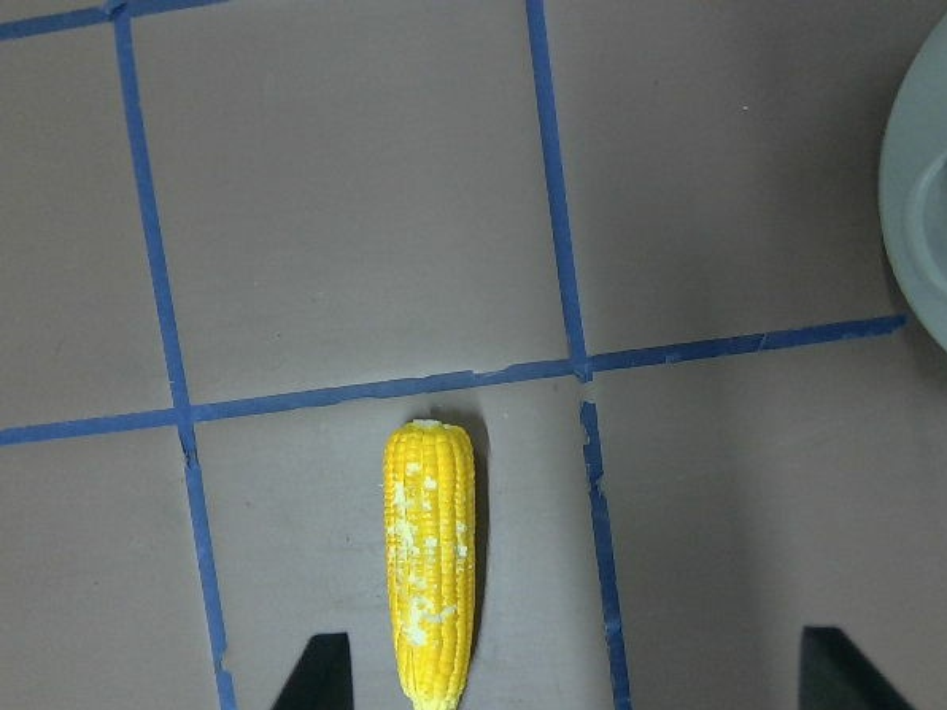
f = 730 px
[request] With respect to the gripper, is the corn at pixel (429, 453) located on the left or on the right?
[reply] Left.
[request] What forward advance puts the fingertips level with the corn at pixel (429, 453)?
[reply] About 228 mm.
